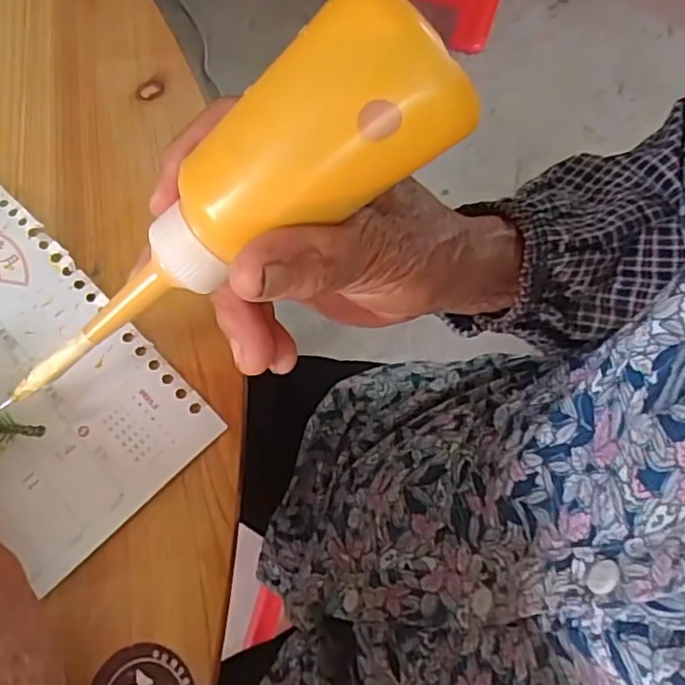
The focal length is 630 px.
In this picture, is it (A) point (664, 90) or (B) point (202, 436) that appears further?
(A) point (664, 90)

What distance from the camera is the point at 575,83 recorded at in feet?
4.462

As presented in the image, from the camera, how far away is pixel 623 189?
322mm

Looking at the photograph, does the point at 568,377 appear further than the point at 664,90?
No

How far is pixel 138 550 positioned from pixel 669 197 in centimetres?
28.1

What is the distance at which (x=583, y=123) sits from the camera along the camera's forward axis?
132.4cm

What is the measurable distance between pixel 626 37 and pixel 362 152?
60.91 inches

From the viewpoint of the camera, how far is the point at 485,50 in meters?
1.380

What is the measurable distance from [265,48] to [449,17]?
1.299 feet

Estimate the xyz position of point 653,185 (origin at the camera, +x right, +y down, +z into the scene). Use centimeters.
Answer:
(14.5, -7.8, 32.0)

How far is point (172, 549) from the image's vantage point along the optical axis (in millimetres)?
228

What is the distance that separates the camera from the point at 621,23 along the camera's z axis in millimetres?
1460

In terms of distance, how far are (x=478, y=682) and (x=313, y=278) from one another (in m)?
0.213

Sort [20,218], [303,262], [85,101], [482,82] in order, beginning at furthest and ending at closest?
1. [482,82]
2. [85,101]
3. [20,218]
4. [303,262]

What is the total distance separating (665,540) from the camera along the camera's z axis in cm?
22.4

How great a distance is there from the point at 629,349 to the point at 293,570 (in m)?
0.318

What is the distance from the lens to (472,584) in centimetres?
32.6

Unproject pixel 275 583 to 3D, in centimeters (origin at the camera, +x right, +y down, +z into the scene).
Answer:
(-5.6, 17.8, 50.2)

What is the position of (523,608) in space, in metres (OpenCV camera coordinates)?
(0.066, 0.100, 0.276)

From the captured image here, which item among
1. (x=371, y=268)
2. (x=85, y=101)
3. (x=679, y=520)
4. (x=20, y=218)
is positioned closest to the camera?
(x=371, y=268)

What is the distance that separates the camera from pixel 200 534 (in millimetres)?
233

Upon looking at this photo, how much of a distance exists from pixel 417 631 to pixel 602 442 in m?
0.138

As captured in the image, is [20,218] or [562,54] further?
[562,54]
